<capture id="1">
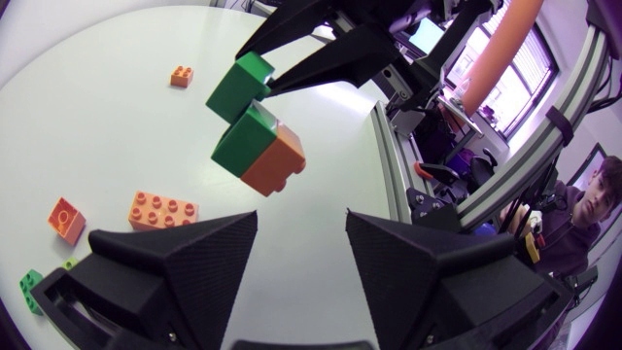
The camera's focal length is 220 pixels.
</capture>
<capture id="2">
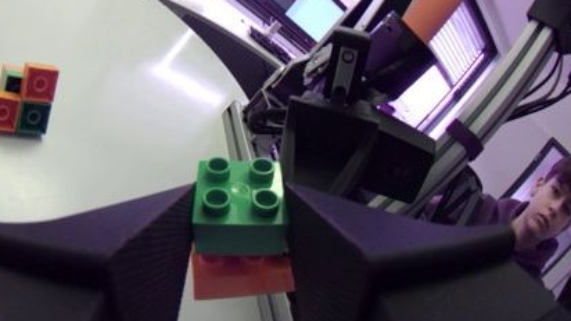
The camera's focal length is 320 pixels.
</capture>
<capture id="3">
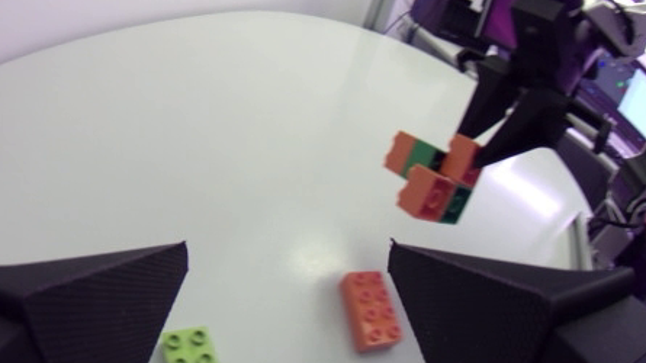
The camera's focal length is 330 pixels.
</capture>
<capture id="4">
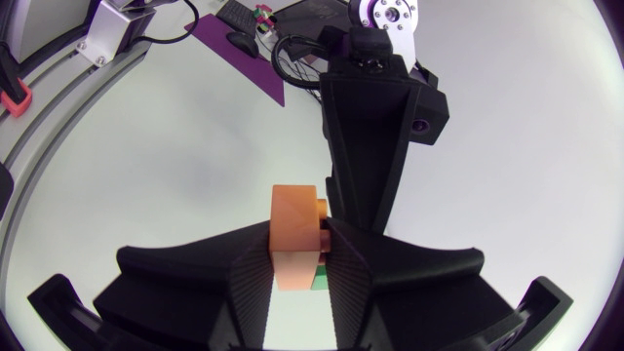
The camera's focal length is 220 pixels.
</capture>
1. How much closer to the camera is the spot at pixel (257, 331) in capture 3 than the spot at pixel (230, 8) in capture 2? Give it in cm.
159.9 cm
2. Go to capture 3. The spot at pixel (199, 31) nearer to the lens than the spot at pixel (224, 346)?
no
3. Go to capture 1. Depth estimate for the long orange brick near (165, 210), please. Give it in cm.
16.4 cm
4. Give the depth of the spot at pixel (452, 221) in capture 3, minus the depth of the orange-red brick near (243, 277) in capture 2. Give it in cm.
12.3 cm
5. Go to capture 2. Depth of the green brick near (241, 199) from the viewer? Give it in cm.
10.7 cm
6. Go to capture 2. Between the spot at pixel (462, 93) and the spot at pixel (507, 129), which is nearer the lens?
the spot at pixel (507, 129)
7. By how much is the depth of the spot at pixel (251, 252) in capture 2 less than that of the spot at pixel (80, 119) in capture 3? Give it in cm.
19.2 cm
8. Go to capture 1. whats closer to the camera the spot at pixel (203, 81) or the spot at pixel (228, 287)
the spot at pixel (228, 287)
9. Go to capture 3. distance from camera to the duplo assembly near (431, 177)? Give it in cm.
21.6 cm
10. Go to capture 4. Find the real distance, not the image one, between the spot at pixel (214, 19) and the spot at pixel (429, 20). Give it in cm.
107.9 cm
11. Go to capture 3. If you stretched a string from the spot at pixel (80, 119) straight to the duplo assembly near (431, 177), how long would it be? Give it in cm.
36.7 cm
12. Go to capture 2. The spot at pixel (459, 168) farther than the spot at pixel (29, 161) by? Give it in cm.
5.6 cm
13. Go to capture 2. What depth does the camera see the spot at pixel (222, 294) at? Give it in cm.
11.8 cm
